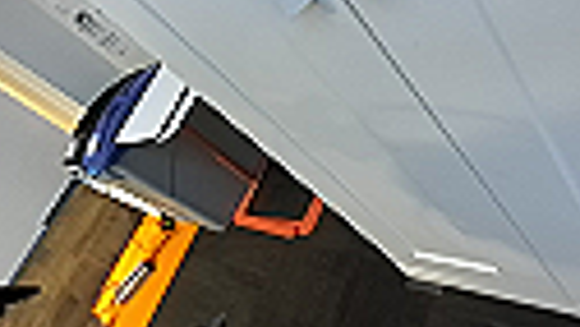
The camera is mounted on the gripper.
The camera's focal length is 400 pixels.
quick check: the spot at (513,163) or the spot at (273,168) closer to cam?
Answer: spot at (513,163)
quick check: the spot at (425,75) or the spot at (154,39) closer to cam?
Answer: spot at (425,75)
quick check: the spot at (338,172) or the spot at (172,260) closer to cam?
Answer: spot at (338,172)
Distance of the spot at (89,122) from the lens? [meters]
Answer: 1.726
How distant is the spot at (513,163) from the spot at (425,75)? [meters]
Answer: 0.179
